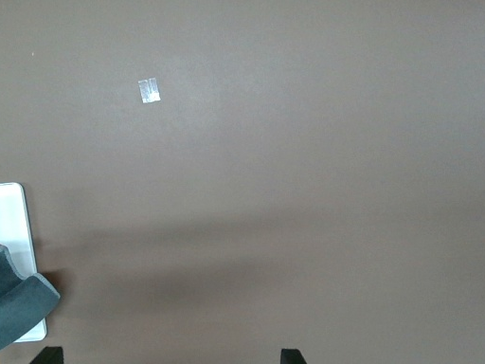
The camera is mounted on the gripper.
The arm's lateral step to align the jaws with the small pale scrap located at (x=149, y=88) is 5.6 cm left.
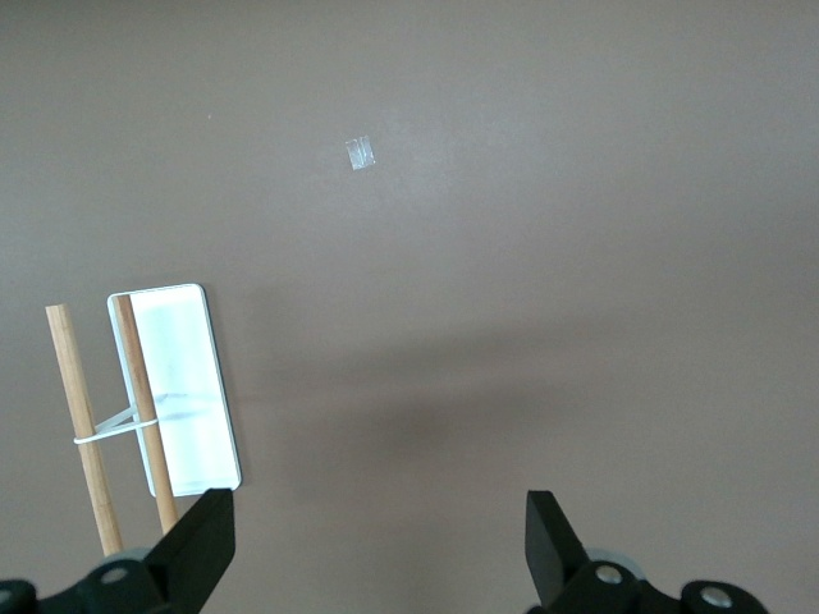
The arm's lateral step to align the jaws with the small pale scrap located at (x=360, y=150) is 4.6 cm left.
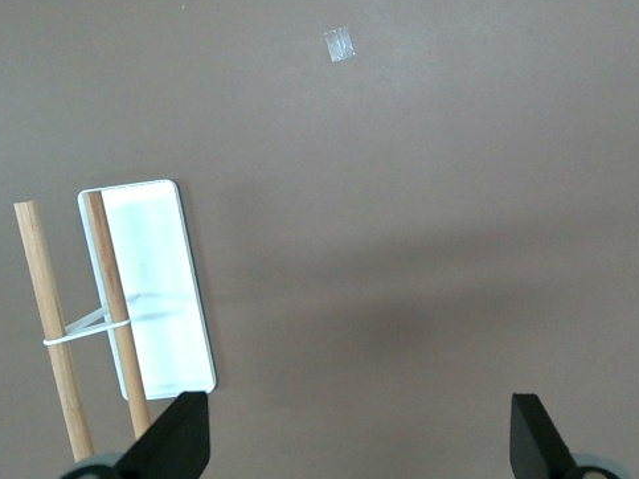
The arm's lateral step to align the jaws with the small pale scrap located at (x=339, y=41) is 4.6 cm left.
